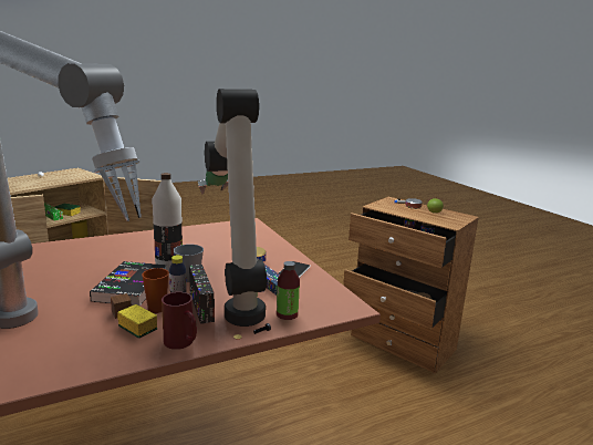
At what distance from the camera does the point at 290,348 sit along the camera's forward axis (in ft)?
8.38

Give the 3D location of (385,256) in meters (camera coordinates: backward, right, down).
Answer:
(-2.424, 0.458, 0.173)

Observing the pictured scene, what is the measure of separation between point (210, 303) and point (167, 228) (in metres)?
0.35

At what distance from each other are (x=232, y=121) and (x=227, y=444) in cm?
137.6

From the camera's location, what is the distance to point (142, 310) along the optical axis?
1178 millimetres

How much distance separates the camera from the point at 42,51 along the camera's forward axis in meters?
0.90

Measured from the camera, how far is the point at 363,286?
7.865 ft

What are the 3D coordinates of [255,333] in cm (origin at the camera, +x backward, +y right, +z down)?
(-116.6, -10.3, 27.5)

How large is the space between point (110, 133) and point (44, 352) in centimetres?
54.4

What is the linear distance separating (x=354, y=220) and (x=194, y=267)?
1.19 metres

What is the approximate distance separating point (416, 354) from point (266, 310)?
142.1 centimetres

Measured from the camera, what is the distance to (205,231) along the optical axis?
1846mm

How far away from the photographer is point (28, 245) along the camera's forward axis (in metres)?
1.14

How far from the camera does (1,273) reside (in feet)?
3.66

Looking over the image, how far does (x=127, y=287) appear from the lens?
131.0cm

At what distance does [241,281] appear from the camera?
1.17 m

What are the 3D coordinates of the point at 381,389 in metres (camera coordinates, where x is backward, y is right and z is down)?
(-2.275, 0.405, 0.796)

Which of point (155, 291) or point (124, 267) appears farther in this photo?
point (124, 267)

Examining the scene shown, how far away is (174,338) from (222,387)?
4.080 feet

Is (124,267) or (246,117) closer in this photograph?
(246,117)
